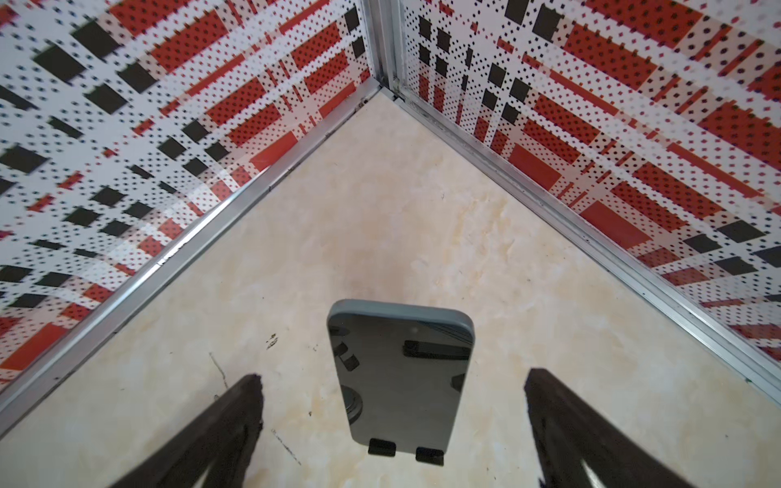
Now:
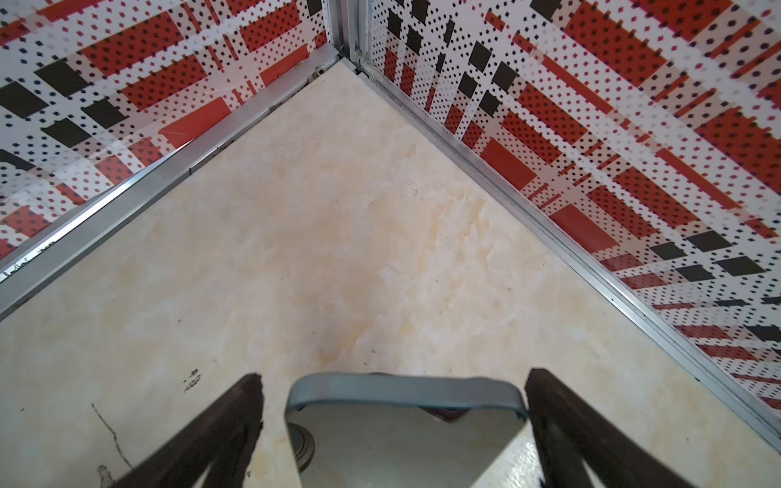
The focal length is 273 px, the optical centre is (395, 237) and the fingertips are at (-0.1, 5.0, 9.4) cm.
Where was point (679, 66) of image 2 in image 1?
[669, 70]
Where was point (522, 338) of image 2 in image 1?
[540, 324]
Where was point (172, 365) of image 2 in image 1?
[259, 330]
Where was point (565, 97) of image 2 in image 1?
[574, 103]
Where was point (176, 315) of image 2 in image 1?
[261, 294]
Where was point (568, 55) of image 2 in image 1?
[571, 68]
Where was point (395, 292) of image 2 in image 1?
[424, 280]
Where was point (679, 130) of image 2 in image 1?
[683, 125]
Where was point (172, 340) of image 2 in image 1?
[258, 312]
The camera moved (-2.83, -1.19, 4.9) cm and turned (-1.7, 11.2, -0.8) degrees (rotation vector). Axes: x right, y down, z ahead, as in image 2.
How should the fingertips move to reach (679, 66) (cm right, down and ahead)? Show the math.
Same point in image 1: (669, 70)
Lens distortion: small
Corrected for the turn = (669, 70) rotated by (1.7, -11.2, 0.8) degrees = (584, 88)
Disparity in x = 584 − 679 = -95 px
Pixels from centre = 584 − 395 = 189 px
Depth = (focal length × move right − pixels from centre × move ahead) / disparity = (273 × (-2.83) − 189 × 4.9) / (-95) = (-772.59 − 926.1) / (-95) = -1698.69 / (-95) = 17.9 cm
Right of the camera ≈ 18.7 cm
Down from the camera ≈ -10.6 cm
Offset = (right, down, depth) − fingertips = (18.7, -10.6, 17.9) − (-0.1, 5.0, 9.4) = (18.8, -15.6, 8.5) cm
Between the fingers? no
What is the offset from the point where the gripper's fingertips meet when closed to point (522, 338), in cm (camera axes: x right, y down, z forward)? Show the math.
Same point in image 1: (540, 324)
Lens distortion: small
Corrected for the turn = (540, 324) rotated by (1.7, -11.2, 0.8) degrees = (475, 310)
Disparity in x = 475 − 522 = -47 px
Pixels from centre = 475 − 395 = 80 px
Depth = (focal length × move right − pixels from centre × move ahead) / disparity = (273 × (-2.83) − 80 × 4.9) / (-47) = (-772.59 − 392) / (-47) = -1164.59 / (-47) = 24.8 cm
Right of the camera ≈ 11.4 cm
Down from the camera ≈ 8.6 cm
Offset = (right, down, depth) − fingertips = (11.4, 8.6, 24.8) − (-0.1, 5.0, 9.4) = (11.5, 3.6, 15.4) cm
Between the fingers? no
